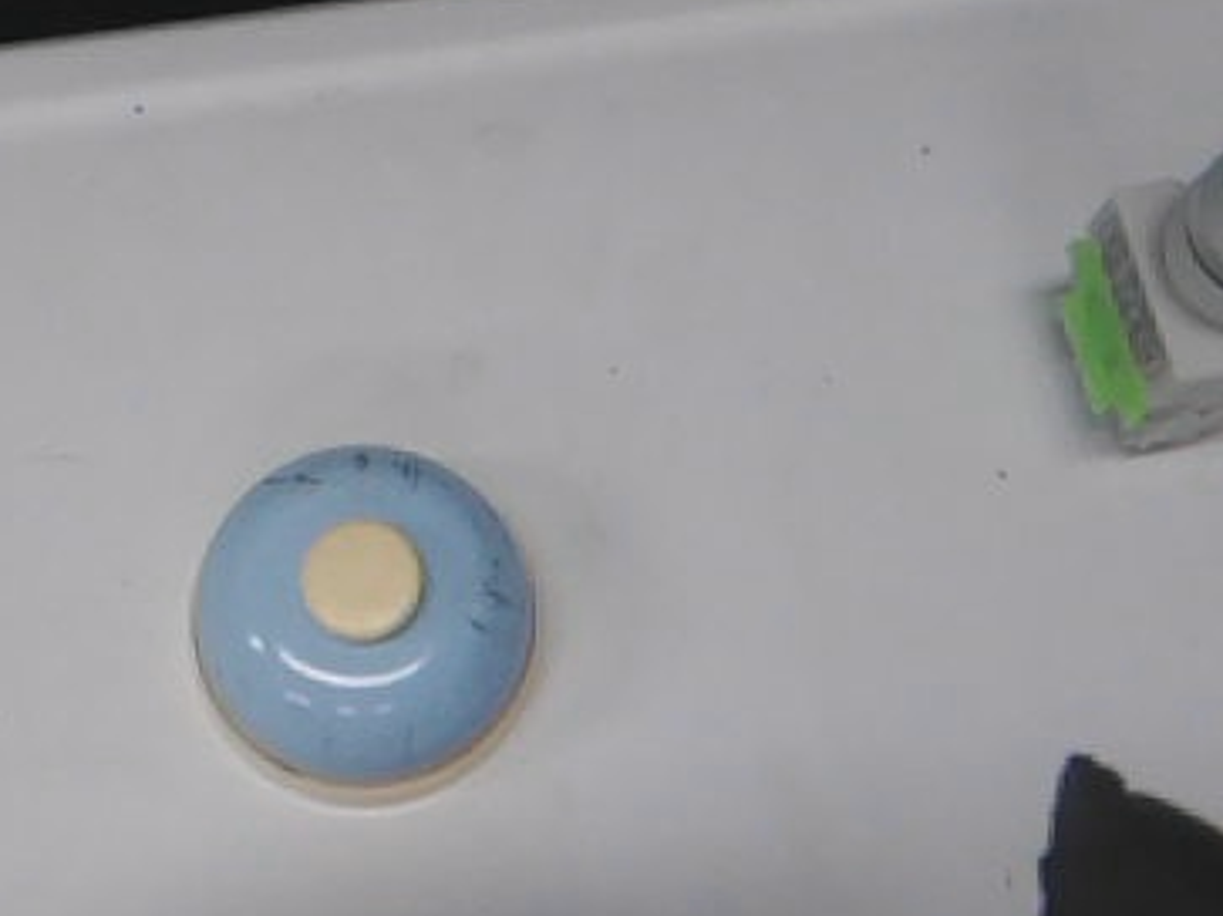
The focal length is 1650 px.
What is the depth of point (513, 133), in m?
0.345
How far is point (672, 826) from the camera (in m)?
0.302
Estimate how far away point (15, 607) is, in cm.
31.0
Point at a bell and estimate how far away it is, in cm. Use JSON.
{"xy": [362, 617], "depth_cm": 26.9}
